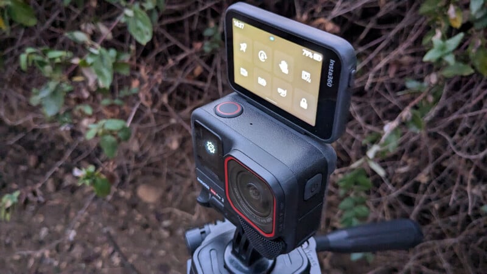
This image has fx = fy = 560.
In the real world, the longest dimension of the screen display at pixel column 277, row 70 is about 5.9 centimetres.
The distance between the lens and the black rubber grip handle at pixel column 372, row 237 is 33.3 centimetres.
The real-world distance between the camera lens at pixel column 251, row 196 and the black rubber grip handle at pixel column 372, row 237 is approximately 8.8 centimetres.
The real-world width of the action camera at pixel column 260, row 173 is close to 6.0 centimetres.
The range from the camera to the screen display at pixel column 277, row 70 is 29.3 centimetres.
